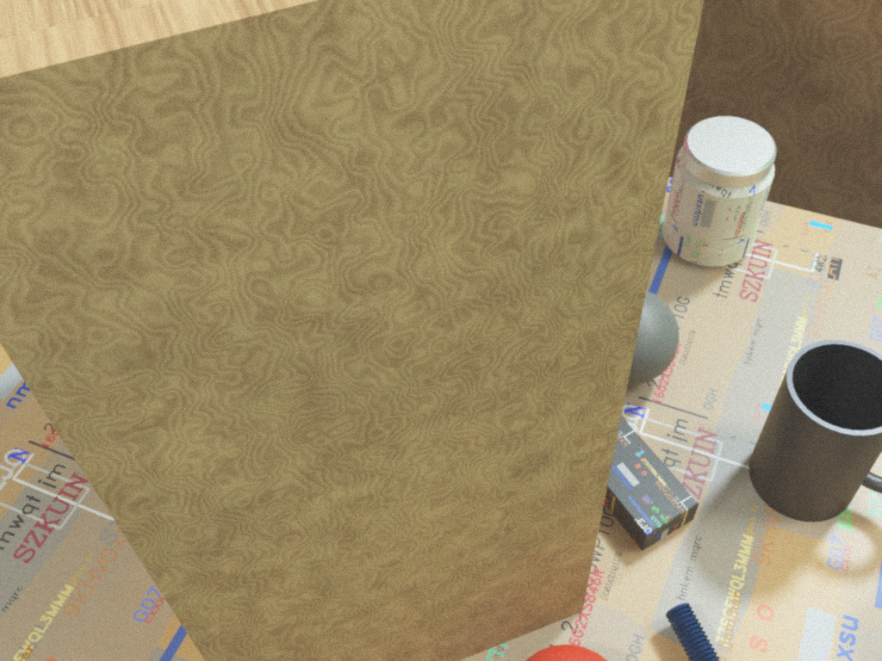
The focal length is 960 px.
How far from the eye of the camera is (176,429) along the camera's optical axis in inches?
11.88

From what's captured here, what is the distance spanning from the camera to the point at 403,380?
12.90 inches

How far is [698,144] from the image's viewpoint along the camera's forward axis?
0.678 m

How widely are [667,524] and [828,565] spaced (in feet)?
0.328

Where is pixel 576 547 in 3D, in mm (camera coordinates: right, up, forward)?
(70, -112, 493)

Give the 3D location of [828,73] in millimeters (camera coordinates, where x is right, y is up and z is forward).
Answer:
(416, 276, 1030)

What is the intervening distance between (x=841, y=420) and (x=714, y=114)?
60.9cm

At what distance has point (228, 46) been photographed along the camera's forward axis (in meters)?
0.210

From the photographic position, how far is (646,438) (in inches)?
25.24

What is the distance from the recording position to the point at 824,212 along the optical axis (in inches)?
45.87

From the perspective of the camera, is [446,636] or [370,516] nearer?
[370,516]

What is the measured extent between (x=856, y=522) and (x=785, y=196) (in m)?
0.660

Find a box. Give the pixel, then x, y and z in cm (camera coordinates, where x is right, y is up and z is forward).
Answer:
(645, 491), at (12.6, -10.0, 59.1)

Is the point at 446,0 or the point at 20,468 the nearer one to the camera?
the point at 446,0

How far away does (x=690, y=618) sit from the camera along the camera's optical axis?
21.32 inches

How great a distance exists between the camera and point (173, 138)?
0.223 metres

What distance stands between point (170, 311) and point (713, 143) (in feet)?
1.673

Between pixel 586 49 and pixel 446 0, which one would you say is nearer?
pixel 446 0
